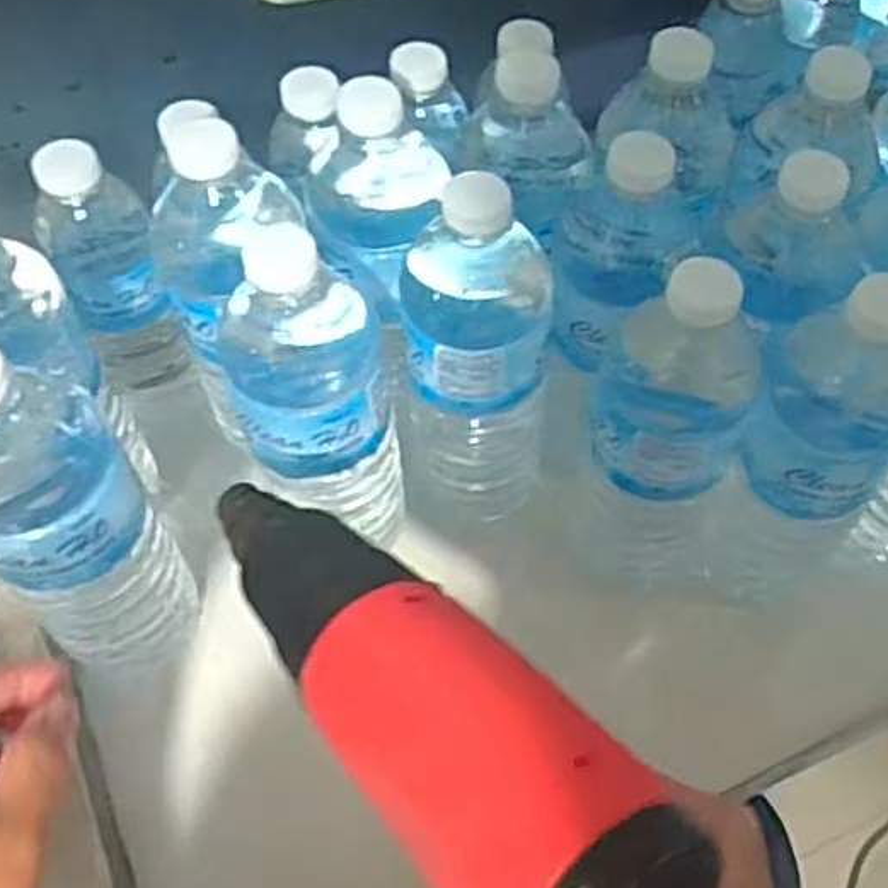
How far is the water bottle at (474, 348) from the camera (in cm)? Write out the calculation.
Edges: (474, 169), (474, 526)
Actual size: about 19.1 cm
Size in pixels = 526 - 169 = 357 px
Focal length: about 1030 px
Depth = focal length * actual size / size in pixels = 1030 * 19.1 / 357 = 55.1 cm
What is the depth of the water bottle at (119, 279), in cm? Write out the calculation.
Edges: (50, 142), (173, 381)
Actual size: about 15.4 cm
Size in pixels = sqrt((173 - 50)^2 + (381 - 142)^2) = 269 px
Depth = focal length * actual size / size in pixels = 1030 * 15.4 / 269 = 59.0 cm
